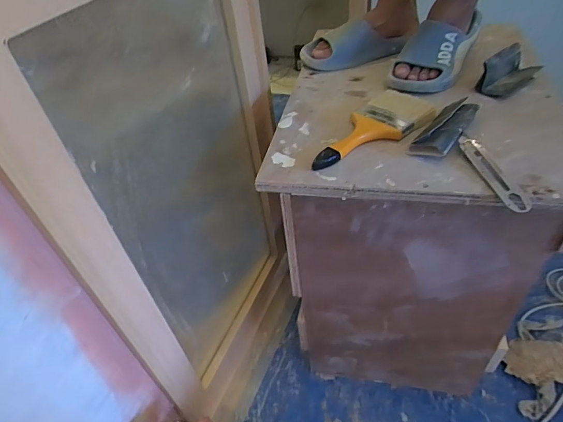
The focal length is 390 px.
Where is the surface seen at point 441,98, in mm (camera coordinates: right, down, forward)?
(268, -189, 657)

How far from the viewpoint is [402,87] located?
0.67 metres

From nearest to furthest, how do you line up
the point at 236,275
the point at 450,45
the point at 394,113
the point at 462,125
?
the point at 462,125 < the point at 394,113 < the point at 450,45 < the point at 236,275

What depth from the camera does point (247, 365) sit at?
3.106 feet

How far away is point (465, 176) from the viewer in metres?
0.50

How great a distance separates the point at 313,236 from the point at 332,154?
126 millimetres

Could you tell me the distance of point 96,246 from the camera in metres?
0.46

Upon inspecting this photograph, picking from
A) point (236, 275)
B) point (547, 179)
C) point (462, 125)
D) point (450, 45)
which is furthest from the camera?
point (236, 275)

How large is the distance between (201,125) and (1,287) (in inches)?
15.36

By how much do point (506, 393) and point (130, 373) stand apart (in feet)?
2.53

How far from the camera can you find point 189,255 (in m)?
0.72

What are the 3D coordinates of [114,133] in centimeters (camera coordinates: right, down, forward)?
(-21.0, -9.7, 49.2)

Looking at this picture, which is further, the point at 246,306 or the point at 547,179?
the point at 246,306

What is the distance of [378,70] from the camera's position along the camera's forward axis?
77.2cm

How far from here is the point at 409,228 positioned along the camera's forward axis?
544 mm

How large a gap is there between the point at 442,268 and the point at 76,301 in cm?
50.4

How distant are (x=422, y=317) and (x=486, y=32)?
60.3cm

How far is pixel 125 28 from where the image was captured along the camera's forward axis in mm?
476

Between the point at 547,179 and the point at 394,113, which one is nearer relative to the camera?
the point at 547,179

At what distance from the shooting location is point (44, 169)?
37.3 centimetres

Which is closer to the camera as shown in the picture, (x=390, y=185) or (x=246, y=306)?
(x=390, y=185)

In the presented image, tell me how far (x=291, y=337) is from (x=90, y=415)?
55.2 centimetres

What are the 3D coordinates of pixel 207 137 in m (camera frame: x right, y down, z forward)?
(-0.133, -0.132, 0.705)
